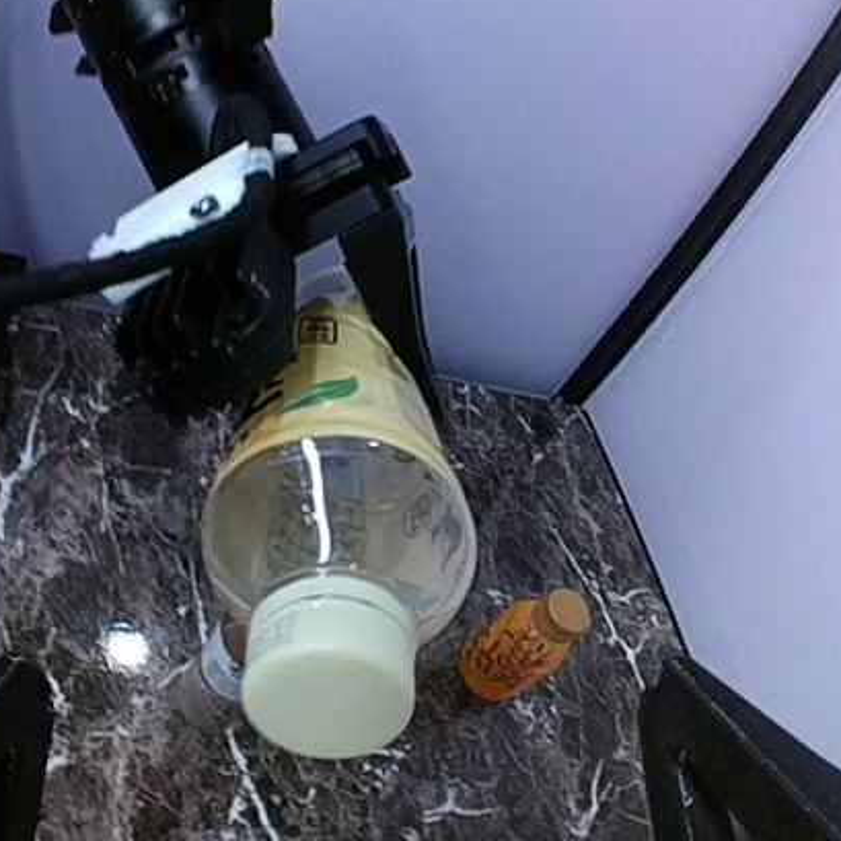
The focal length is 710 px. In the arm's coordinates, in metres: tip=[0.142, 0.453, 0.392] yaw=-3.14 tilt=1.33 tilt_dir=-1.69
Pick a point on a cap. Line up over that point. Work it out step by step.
Cap: at (332, 646)
Spot straight below the gripper: (308, 733)
Offset right in the picture ≈ -0.002 m
Offset up in the picture ≈ 0.011 m
Picture right, in the arm's axes = (cos(yaw), sin(yaw)) = (cos(-3.14), sin(-3.14)) = (-1.000, -0.002)
Picture up, in the arm's axes = (-sin(yaw), cos(yaw)) = (0.002, -1.000)
Move = offset right · picture right + offset up · picture up = -0.002 · (-1.000, -0.002) + 0.011 · (0.002, -1.000) = (0.002, -0.011) m
New position = tip + move = (0.142, 0.453) + (0.002, -0.011) = (0.144, 0.442) m
Distance to move = √(0.002² + (-0.011)²) = 0.011 m
Lined up before the move (within 0.02 m)? 0.011 < 0.02, so yes
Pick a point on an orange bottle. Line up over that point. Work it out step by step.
Orange bottle: at (527, 644)
Spot straight below the gripper: (308, 733)
Offset right in the picture ≈ 0.288 m
Offset up in the picture ≈ 0.185 m
Picture right, in the arm's axes = (cos(yaw), sin(yaw)) = (cos(-3.14), sin(-3.14)) = (-1.000, -0.002)
Picture up, in the arm's axes = (-sin(yaw), cos(yaw)) = (0.002, -1.000)
Move = offset right · picture right + offset up · picture up = 0.288 · (-1.000, -0.002) + 0.185 · (0.002, -1.000) = (-0.288, -0.186) m
New position = tip + move = (0.142, 0.453) + (-0.288, -0.186) = (-0.146, 0.267) m
Distance to move = √((-0.288)² + (-0.186)²) = 0.343 m
Lined up before the move (within 0.02 m)? 0.343 ≥ 0.02, so no
